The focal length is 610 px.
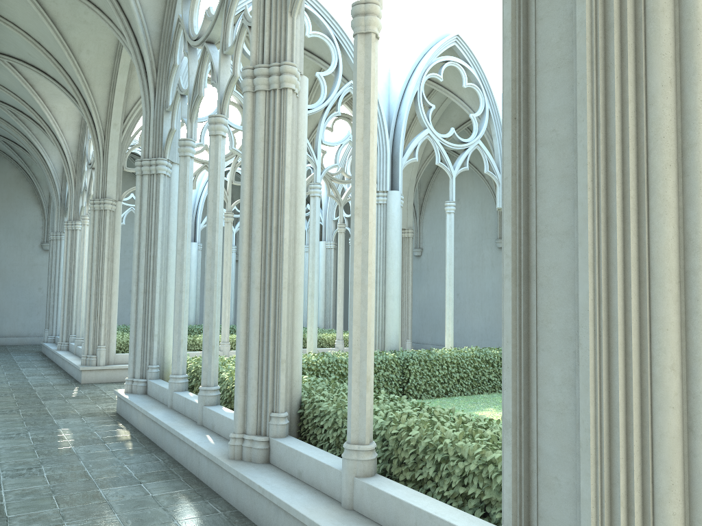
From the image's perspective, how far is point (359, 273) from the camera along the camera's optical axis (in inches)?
174

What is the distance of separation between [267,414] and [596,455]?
367 centimetres

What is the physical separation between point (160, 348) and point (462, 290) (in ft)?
46.9

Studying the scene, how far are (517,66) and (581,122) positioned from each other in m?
0.52

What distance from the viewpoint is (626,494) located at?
2.36 m

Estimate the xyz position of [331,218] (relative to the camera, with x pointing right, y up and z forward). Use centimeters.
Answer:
(-71, 160, 2201)

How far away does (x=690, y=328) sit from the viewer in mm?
2355

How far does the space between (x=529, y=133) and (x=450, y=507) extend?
2.25 m

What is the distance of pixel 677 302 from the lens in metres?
2.37

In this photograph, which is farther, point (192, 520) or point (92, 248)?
point (92, 248)

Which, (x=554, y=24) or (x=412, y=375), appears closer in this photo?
(x=554, y=24)

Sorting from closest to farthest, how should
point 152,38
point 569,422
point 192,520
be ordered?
point 569,422, point 192,520, point 152,38

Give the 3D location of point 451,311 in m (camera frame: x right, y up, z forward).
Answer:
(2.15, -1.03, 12.99)

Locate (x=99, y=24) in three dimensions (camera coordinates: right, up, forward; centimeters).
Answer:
(-517, 489, 1247)

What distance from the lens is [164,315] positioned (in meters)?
9.73

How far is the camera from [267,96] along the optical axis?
5.80 metres

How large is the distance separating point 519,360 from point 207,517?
3.48 metres

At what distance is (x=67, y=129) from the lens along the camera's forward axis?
17.1 m

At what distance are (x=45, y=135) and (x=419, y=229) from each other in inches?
534

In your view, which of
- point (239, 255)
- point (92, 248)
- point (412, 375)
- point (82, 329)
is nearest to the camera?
point (239, 255)

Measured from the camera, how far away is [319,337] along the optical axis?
17.1 metres

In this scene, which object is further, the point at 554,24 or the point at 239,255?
the point at 239,255

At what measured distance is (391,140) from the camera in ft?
41.0
